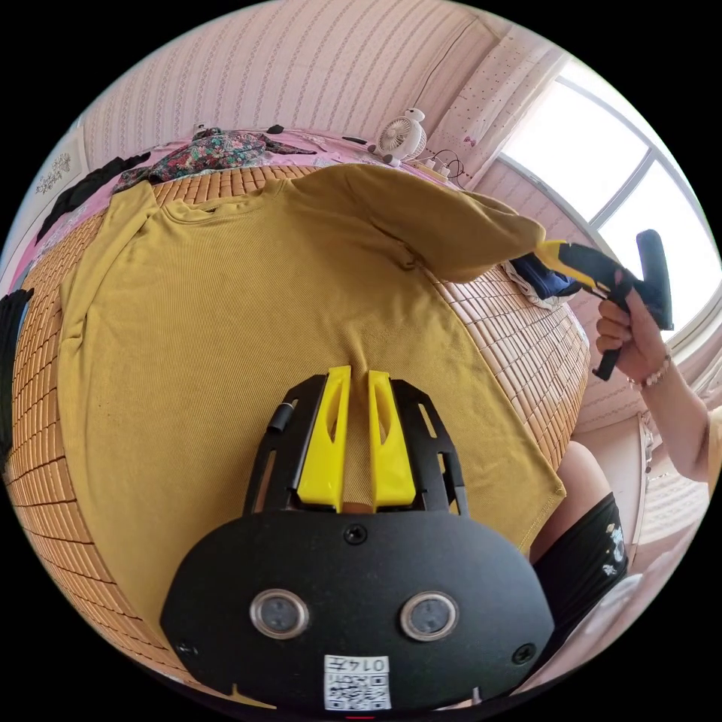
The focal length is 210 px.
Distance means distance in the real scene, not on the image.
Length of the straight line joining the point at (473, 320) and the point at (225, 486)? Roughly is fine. 34 centimeters
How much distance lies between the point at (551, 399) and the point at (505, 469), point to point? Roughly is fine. 22 centimeters
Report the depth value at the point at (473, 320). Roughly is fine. 28 centimeters
